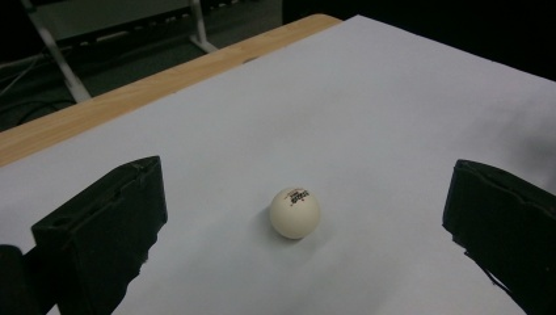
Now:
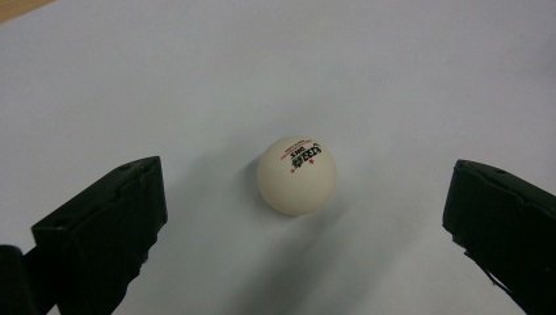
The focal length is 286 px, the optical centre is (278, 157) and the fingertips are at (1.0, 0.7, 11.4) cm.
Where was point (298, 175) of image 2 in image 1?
[295, 207]
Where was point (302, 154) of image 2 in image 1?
[297, 195]
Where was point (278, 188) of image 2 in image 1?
[282, 216]
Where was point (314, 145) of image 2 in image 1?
[304, 191]
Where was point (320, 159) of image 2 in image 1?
[308, 199]
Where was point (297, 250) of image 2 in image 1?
[295, 264]
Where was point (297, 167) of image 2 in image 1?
[294, 203]
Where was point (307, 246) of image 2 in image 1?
[303, 261]
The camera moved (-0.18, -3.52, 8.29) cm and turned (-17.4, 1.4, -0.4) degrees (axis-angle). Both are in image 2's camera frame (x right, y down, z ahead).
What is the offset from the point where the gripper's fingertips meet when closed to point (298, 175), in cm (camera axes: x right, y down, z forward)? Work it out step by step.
Match in image 1: (295, 207)
Lens distortion: small
Without the rotation = (295, 207) rotated by (17.4, -1.4, 0.4) degrees = (288, 120)
Shift in y = 120 - 175 = -55 px
Pixels from centre = 120 - 157 = -37 px
Depth = (focal length * move down - pixels from centre * move ahead) / shift = (286 * (-3.52) - (-37) * 8.29) / (-55) = (-1006.72 - (-306.73)) / (-55) = -699.99 / (-55) = 12.7 cm
Right of the camera = (x - centre x) * depth / focal length = (298 - 278) * 12.7 / 286 = 0.9 cm
Down from the camera = (y - centre y) * depth / focal length = (175 - 157) * 12.7 / 286 = 0.8 cm
Offset = (right, down, depth) - fingertips = (0.9, 0.8, 12.7) - (1.0, 0.7, 11.4) = (-0.1, 0.1, 1.3) cm
Between the fingers? maybe
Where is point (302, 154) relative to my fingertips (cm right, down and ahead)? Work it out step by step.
Match in image 1: (297, 195)
Lens distortion: small
Without the rotation = (297, 195) rotated by (17.4, -1.4, 0.4) degrees = (290, 108)
Shift in y = 108 - 154 = -46 px
Pixels from centre = 108 - 157 = -49 px
Depth = (focal length * move down - pixels from centre * move ahead) / shift = (286 * (-3.52) - (-49) * 8.29) / (-46) = (-1006.72 - (-406.21)) / (-46) = -600.51 / (-46) = 13.1 cm
Right of the camera = (x - centre x) * depth / focal length = (302 - 278) * 13.1 / 286 = 1.1 cm
Down from the camera = (y - centre y) * depth / focal length = (154 - 157) * 13.1 / 286 = -0.1 cm
Offset = (right, down, depth) - fingertips = (1.1, -0.1, 13.1) - (1.0, 0.7, 11.4) = (0.1, -0.8, 1.7) cm
Between the fingers? no
